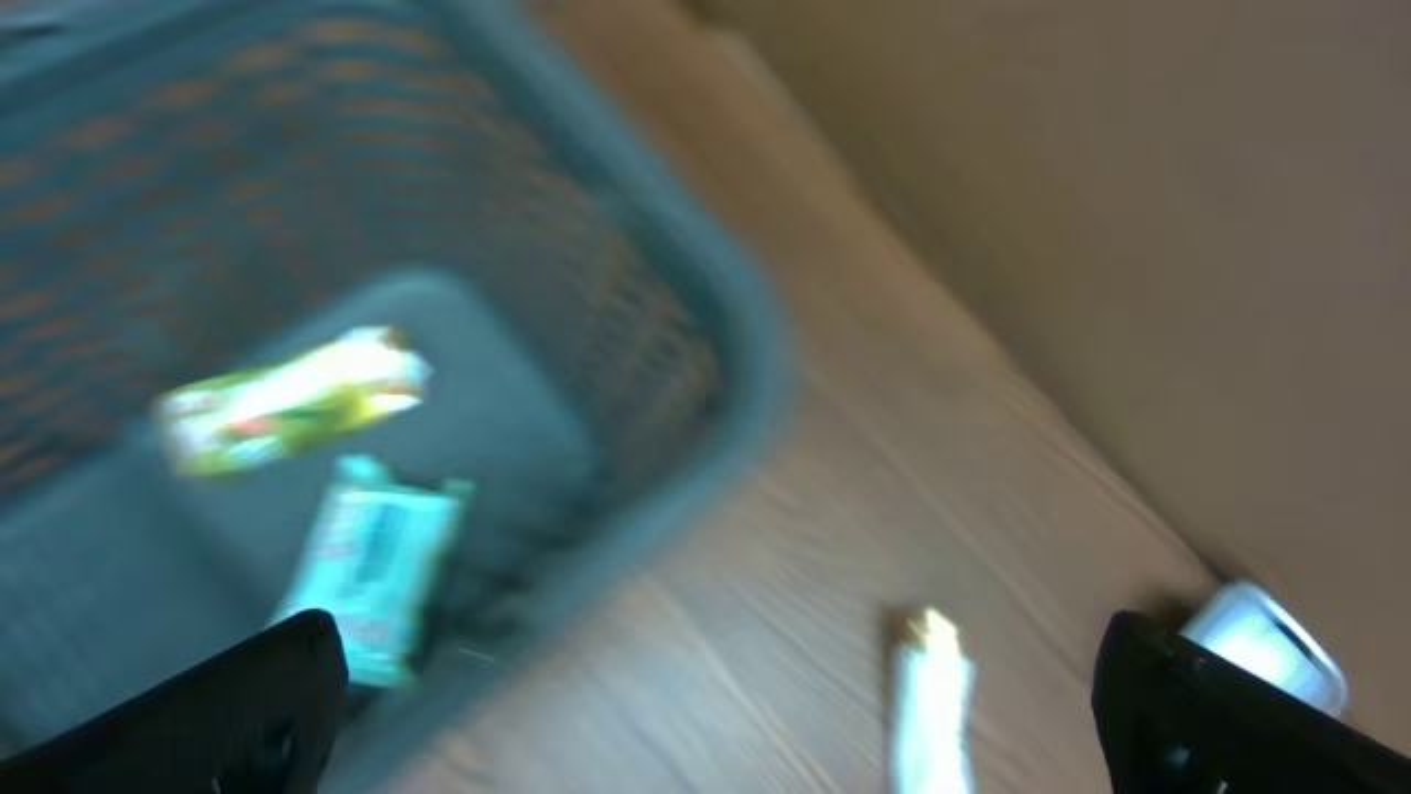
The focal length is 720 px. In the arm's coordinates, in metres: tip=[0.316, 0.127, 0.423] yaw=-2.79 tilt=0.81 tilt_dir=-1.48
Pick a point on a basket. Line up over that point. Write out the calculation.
Basket: pixel (300, 168)
Going straight down, the gripper lands at: (540, 636)
Error right in the image ≈ -0.153 m
Error up in the image ≈ 0.238 m
Image right, in the arm's axes = (cos(yaw), sin(yaw)) = (cos(-2.79), sin(-2.79)) = (-0.939, -0.344)
Image up, in the arm's axes = (-sin(yaw), cos(yaw)) = (0.344, -0.939)
Move = error right × image right + error up × image up = -0.153 × (-0.939, -0.344) + 0.238 × (0.344, -0.939) = (0.226, -0.171) m
Goal = tip + move = (0.316, 0.127) + (0.226, -0.171) = (0.542, -0.044) m
Distance to move = √(0.226² + (-0.171)²) = 0.283 m
Lined up before moving (within 0.02 m)? 0.283 ≥ 0.02, so no
